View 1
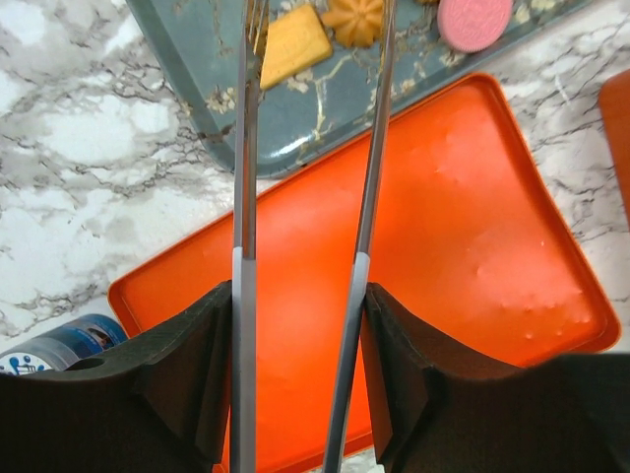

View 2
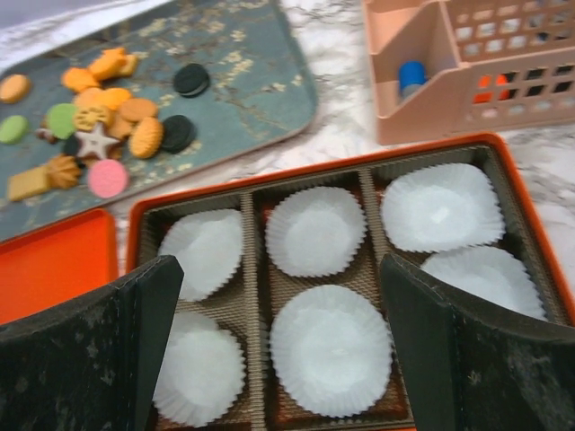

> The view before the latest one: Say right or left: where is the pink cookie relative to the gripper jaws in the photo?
Right
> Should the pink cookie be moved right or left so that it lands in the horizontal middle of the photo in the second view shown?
Right
